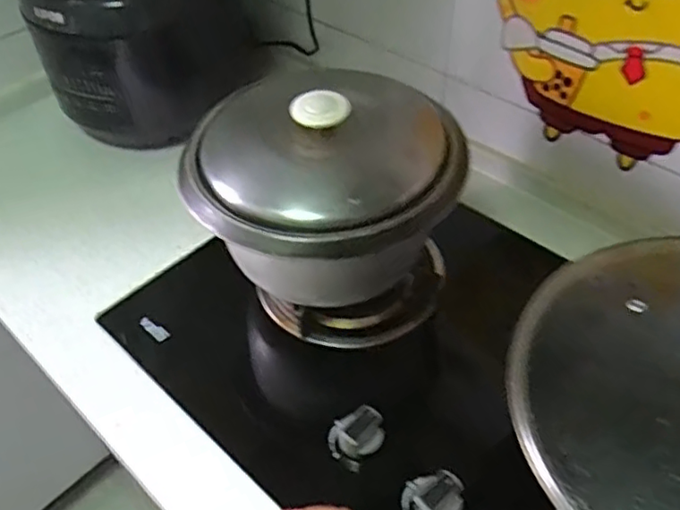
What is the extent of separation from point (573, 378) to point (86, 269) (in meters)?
0.601

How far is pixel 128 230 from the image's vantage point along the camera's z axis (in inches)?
33.11

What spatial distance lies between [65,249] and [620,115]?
2.298 ft

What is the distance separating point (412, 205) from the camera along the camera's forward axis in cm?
56.3

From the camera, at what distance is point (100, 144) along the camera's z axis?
0.983m

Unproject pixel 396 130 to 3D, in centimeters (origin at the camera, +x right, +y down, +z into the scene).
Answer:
(5.4, -11.8, 59.2)

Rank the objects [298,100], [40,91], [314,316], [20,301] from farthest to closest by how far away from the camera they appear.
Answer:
[40,91], [20,301], [314,316], [298,100]

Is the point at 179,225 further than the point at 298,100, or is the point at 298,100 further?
the point at 179,225

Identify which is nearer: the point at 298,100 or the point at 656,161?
the point at 298,100

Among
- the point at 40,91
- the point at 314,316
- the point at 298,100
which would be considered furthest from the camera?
the point at 40,91

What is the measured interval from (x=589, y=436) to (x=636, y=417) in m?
0.051

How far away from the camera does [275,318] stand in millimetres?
718

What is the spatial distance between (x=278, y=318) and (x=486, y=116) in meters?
0.566

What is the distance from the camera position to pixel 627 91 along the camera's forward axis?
0.684 meters

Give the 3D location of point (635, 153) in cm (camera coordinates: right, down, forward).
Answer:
(34.1, -11.7, 72.5)

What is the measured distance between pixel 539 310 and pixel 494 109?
2.093 ft

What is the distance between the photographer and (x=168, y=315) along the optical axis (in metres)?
0.780

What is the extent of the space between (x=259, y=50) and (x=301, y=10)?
12.7 centimetres

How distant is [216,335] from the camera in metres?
0.799

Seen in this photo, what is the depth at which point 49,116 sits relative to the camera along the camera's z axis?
1005 mm

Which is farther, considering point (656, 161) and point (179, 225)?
point (179, 225)

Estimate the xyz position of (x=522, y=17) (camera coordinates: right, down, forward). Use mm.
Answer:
(214, -278, 736)

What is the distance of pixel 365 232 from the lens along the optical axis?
0.543 metres
